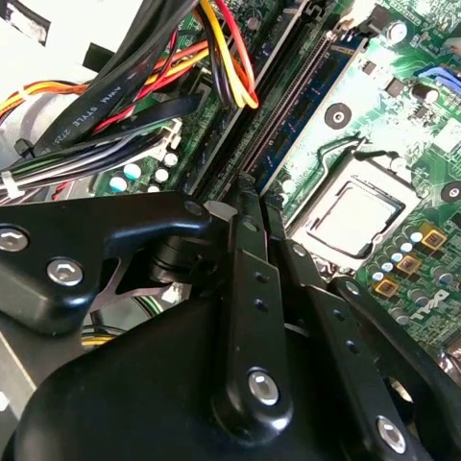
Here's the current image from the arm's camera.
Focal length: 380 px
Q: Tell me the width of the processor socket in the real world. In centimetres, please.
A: Around 5.4 centimeters across.
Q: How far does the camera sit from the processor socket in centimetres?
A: Somewhere near 18.6 centimeters.
